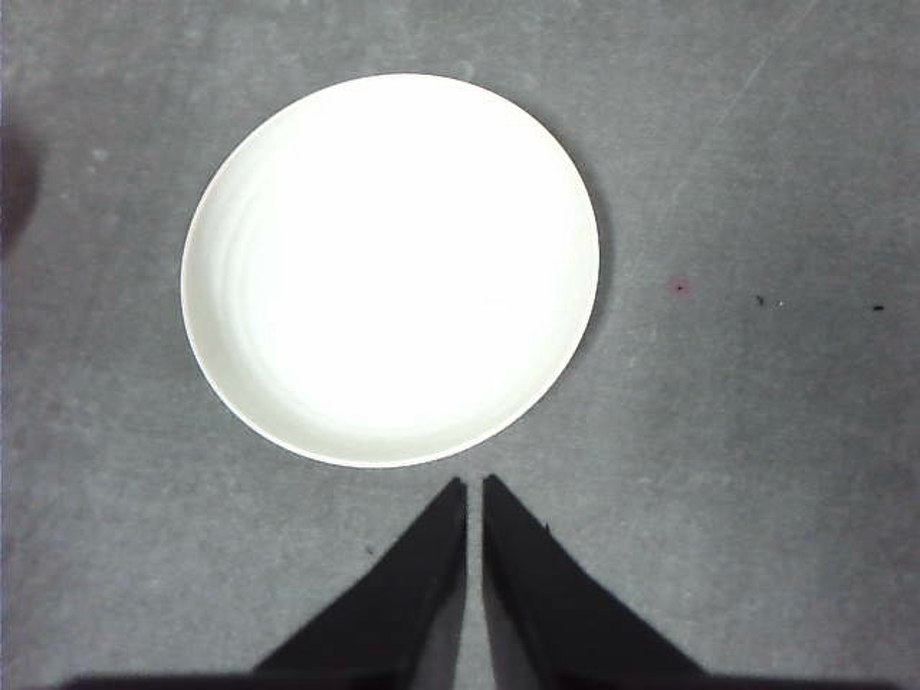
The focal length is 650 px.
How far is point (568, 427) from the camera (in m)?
0.306
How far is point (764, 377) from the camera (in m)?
0.305
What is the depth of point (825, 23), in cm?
35.5
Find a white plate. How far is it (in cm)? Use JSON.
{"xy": [391, 258], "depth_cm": 33.5}
